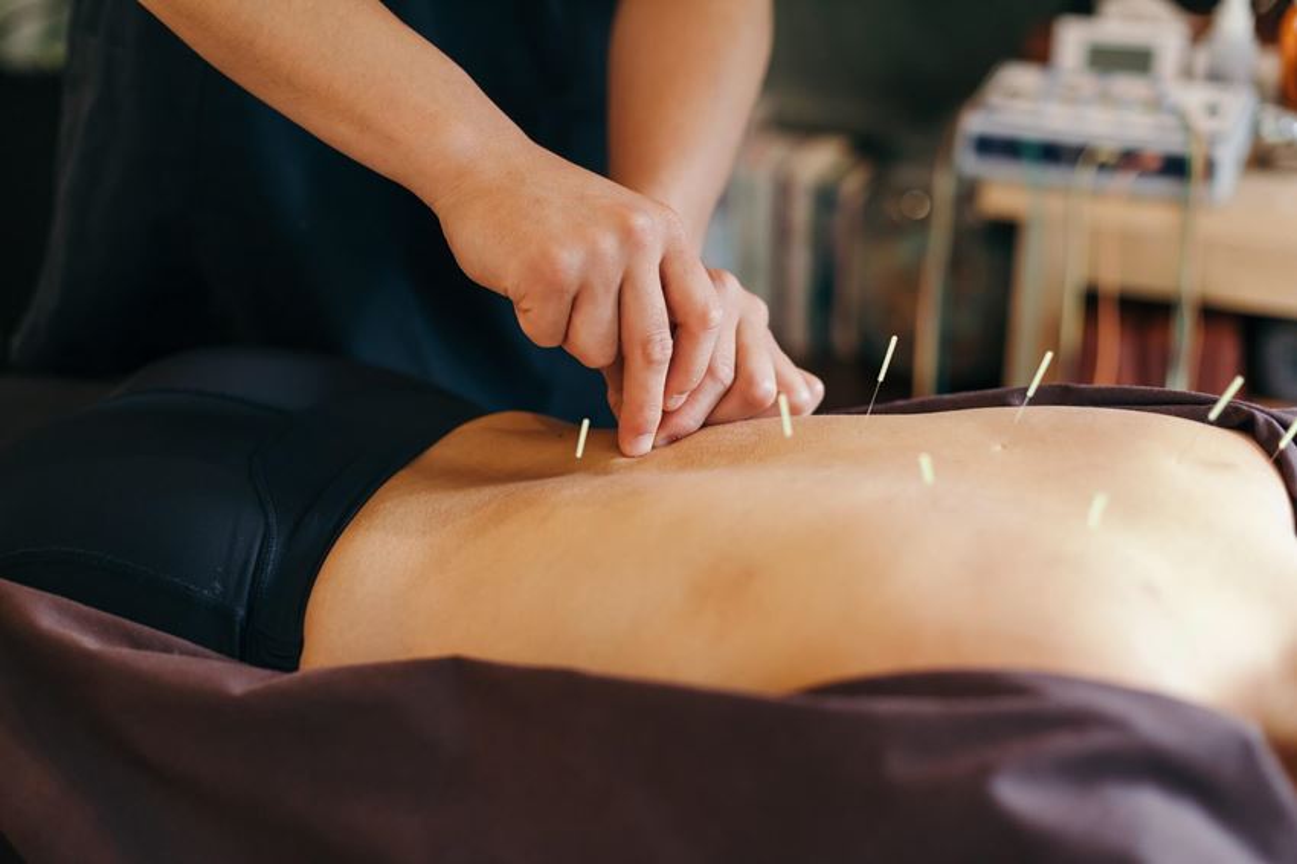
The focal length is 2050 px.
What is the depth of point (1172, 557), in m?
0.83
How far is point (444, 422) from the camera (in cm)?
106.5
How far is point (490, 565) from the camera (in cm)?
91.0
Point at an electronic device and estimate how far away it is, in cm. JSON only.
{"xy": [1110, 113], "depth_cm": 166.3}
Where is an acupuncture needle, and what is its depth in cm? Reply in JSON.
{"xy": [1216, 411], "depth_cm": 92.2}
